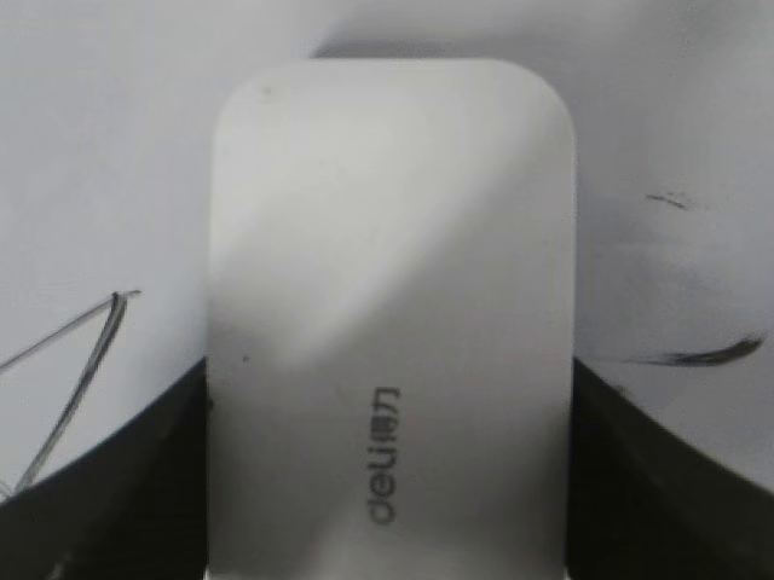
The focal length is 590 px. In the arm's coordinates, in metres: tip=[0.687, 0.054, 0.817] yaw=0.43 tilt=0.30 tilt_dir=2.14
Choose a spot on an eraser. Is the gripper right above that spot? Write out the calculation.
Eraser: at (387, 328)
Going straight down, the gripper lands at: (383, 392)
Error right in the picture ~ 0.001 m
Error up in the picture ~ 0.018 m
Picture right, in the arm's axes = (cos(yaw), sin(yaw)) = (cos(0.43), sin(0.43)) = (0.909, 0.417)
Picture up, in the arm's axes = (-sin(yaw), cos(yaw)) = (-0.417, 0.909)
Move = error right * picture right + error up * picture up = 0.001 * (0.909, 0.417) + 0.018 * (-0.417, 0.909) = (-0.007, 0.017) m
New position = tip + move = (0.687, 0.054) + (-0.007, 0.017) = (0.680, 0.071) m
Distance to move = sqrt((-0.007)**2 + 0.017**2) = 0.018 m
Lined up (within 0.02 m)? 0.018 < 0.02, so yes
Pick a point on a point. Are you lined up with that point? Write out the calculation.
Point: at (96, 360)
Going straight down, the gripper lands at: (383, 392)
Error right in the picture ~ -0.073 m
Error up in the picture ~ -0.002 m
Picture right, in the arm's axes = (cos(yaw), sin(yaw)) = (cos(0.43), sin(0.43)) = (0.909, 0.417)
Picture up, in the arm's axes = (-sin(yaw), cos(yaw)) = (-0.417, 0.909)
Move = error right * picture right + error up * picture up = -0.073 * (0.909, 0.417) + (-0.002) * (-0.417, 0.909) = (-0.066, -0.032) m
New position = tip + move = (0.687, 0.054) + (-0.066, -0.032) = (0.621, 0.022) m
Distance to move = sqrt((-0.066)**2 + (-0.032)**2) = 0.073 m
Lined up (within 0.02 m)? 0.073 >= 0.02, so no
